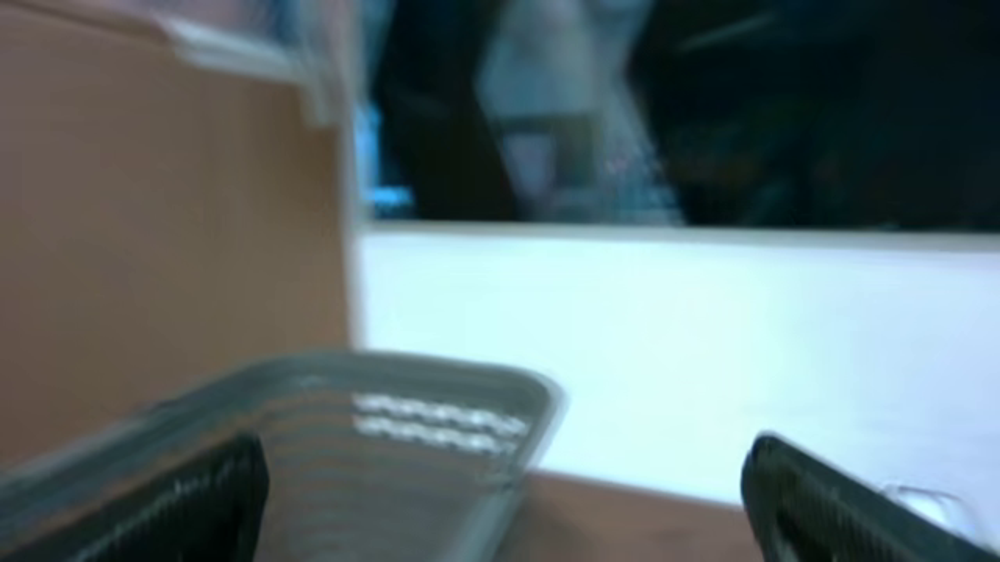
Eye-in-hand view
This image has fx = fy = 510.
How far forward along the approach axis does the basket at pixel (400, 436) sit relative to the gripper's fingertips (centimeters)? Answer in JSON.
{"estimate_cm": 28.1}
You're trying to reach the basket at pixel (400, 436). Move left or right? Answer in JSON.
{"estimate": "left"}
